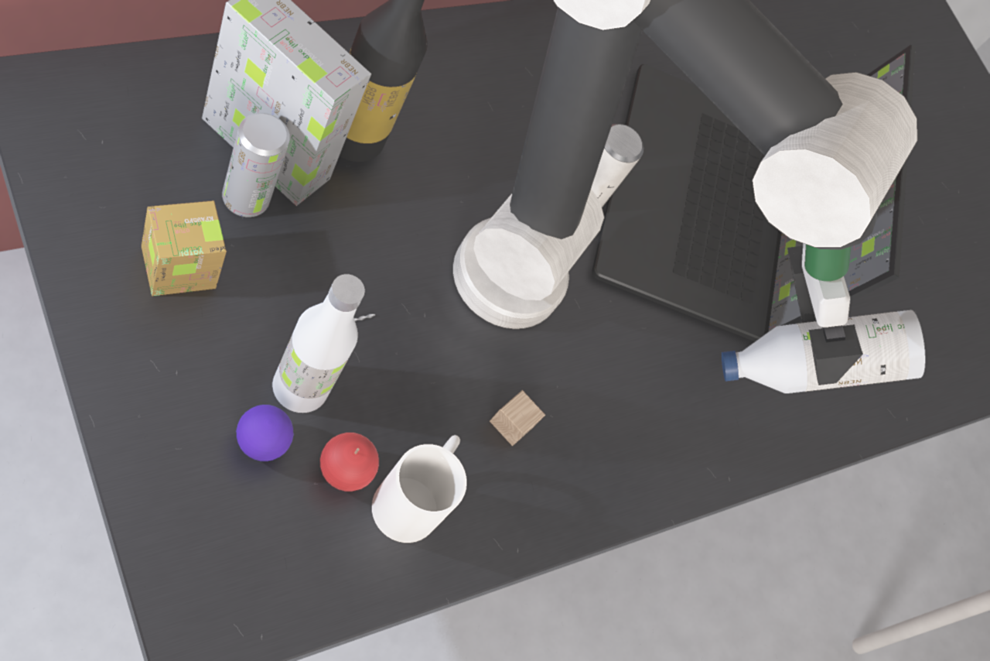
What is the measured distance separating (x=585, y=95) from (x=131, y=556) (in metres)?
0.612

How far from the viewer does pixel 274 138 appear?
1.269 metres

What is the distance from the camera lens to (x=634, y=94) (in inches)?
64.04

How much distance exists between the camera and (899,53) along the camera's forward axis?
1539mm

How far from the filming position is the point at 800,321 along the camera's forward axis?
1.469 m

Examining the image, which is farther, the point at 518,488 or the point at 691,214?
the point at 691,214

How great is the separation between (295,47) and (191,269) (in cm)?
25.1

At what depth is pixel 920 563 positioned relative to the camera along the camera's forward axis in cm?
229.3

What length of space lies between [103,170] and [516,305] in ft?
1.571

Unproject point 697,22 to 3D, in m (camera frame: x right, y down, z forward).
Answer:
(0.164, -0.250, 0.995)

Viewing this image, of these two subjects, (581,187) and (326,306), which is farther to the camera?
(581,187)

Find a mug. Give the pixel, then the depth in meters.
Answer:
(424,488), 1.299 meters

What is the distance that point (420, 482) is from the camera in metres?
1.300

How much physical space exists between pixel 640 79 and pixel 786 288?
35.0cm

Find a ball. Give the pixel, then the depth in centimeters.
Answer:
(264, 433), 121.4 centimeters

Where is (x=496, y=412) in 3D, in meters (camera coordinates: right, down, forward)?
(0.001, 0.092, 1.370)

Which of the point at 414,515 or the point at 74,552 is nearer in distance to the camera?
the point at 414,515

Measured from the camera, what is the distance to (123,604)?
5.906 ft

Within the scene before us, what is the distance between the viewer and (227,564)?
47.31 inches
